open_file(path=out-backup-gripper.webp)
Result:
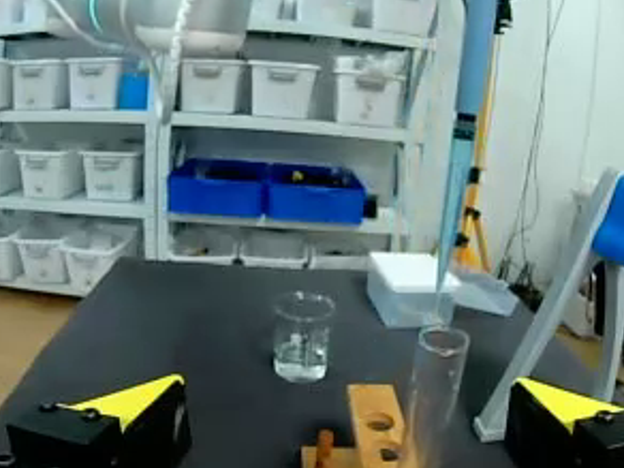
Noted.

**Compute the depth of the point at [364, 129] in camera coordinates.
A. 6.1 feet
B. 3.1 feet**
A

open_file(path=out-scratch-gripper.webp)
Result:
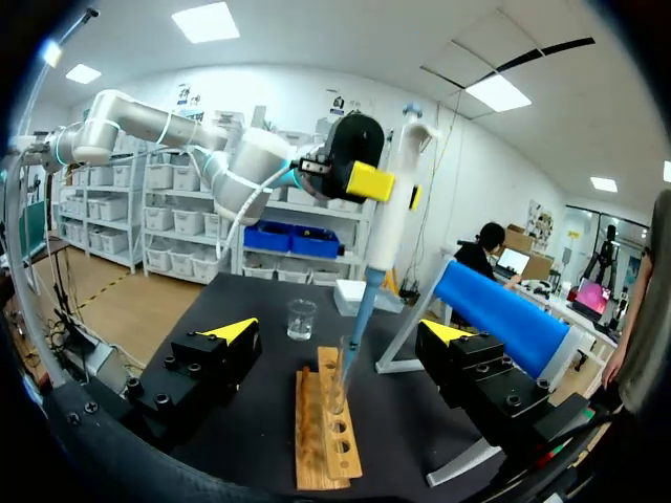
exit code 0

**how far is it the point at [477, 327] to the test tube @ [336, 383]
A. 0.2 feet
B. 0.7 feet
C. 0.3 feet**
B

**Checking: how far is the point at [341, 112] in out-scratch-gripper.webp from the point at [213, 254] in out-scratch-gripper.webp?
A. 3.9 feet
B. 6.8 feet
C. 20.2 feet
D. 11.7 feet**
B

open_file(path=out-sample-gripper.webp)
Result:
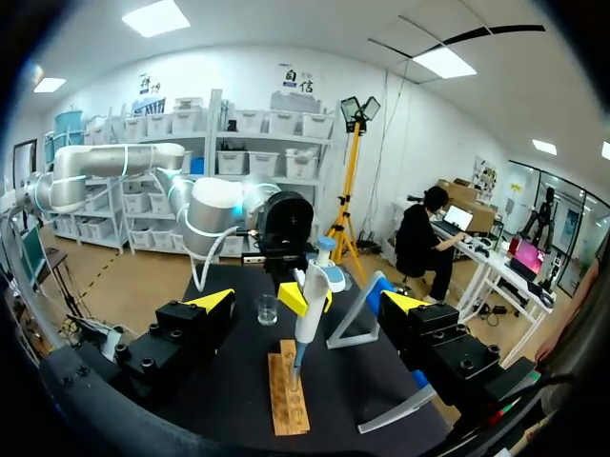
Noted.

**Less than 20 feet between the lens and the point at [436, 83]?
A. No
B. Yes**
B

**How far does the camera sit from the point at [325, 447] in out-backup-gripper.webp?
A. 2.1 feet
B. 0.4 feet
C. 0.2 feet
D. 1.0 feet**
D

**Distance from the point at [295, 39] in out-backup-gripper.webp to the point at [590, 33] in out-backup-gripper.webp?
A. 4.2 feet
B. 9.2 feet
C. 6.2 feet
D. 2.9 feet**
C

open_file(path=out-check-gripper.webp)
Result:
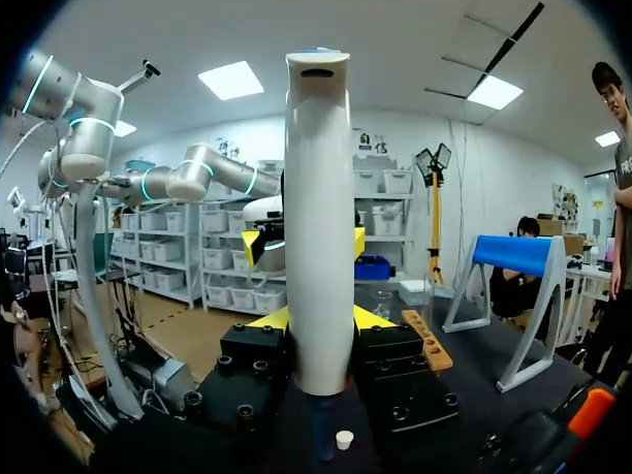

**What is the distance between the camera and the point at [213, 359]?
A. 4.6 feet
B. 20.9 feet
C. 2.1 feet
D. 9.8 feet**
A

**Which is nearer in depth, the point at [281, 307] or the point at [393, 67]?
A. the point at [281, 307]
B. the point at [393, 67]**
B

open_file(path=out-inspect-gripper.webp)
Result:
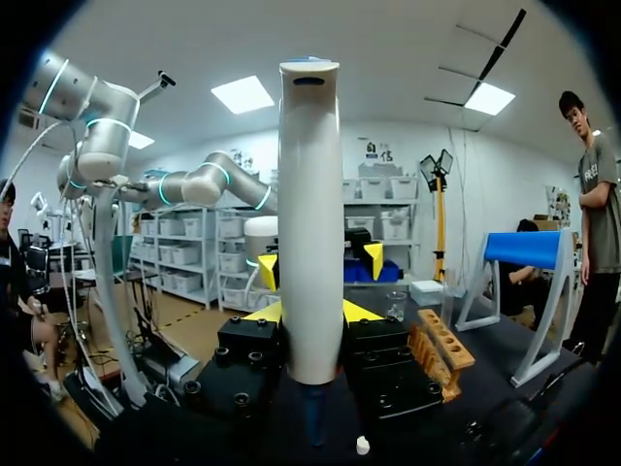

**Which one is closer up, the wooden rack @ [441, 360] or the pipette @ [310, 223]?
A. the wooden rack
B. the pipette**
B

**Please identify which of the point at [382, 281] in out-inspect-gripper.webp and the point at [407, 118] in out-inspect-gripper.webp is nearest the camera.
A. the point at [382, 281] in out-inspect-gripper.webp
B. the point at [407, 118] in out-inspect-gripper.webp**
A

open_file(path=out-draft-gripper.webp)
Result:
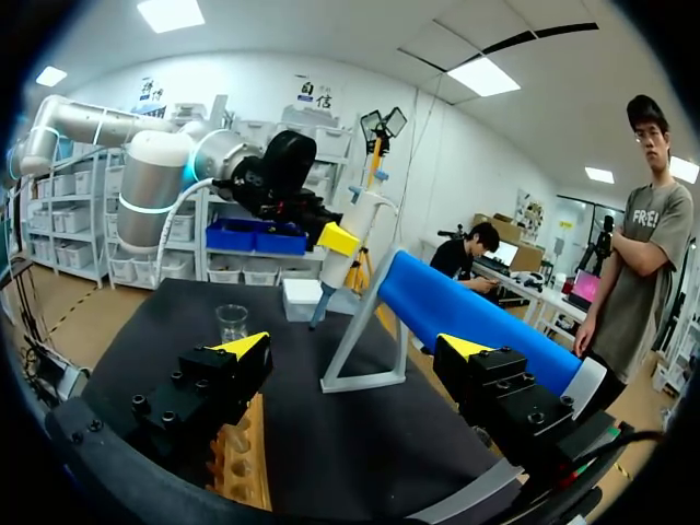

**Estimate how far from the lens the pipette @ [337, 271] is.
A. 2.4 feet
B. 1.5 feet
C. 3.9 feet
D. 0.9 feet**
D

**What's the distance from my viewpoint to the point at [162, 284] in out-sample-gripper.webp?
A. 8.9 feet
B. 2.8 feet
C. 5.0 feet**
C

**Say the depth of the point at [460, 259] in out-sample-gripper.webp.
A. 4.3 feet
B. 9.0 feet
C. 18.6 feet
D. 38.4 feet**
B

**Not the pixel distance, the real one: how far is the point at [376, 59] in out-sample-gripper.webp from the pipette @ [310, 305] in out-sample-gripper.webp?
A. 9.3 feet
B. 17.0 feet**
A

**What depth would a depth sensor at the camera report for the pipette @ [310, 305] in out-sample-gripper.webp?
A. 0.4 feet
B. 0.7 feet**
B

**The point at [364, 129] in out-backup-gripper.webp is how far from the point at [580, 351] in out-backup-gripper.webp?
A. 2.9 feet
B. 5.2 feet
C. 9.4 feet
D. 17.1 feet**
B

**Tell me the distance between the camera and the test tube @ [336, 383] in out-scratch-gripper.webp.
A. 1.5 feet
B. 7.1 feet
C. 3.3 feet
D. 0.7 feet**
D

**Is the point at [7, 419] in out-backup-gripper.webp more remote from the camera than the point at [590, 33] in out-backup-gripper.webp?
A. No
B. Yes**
A

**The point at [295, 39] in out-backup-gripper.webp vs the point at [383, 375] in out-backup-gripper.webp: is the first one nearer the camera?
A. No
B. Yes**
A

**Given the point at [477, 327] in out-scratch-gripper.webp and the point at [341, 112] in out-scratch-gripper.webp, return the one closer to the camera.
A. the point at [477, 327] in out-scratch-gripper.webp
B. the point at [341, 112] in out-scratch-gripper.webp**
A

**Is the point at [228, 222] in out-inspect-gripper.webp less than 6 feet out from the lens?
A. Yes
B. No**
B

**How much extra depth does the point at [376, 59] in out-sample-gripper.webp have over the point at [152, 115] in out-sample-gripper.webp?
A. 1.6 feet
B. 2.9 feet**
A

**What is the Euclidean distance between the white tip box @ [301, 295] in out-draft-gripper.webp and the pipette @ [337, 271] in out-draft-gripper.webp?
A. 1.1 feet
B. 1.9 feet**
A

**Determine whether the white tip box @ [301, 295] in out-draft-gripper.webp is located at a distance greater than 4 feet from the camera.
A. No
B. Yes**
A

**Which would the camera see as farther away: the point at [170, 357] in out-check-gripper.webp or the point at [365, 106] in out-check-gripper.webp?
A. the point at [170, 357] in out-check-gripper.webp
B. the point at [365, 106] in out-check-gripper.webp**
B

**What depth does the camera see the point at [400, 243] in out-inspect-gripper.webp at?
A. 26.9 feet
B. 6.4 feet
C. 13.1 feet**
B

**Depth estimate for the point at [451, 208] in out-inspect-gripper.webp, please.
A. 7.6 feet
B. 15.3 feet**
A

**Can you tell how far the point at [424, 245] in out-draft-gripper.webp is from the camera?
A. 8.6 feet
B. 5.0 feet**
A

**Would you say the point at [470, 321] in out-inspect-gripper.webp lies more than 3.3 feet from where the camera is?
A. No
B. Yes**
A

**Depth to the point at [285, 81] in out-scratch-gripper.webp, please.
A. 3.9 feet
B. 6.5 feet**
B

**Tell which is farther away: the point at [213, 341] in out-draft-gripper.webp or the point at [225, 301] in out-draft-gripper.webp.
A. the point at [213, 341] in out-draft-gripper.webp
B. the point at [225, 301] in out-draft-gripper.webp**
B

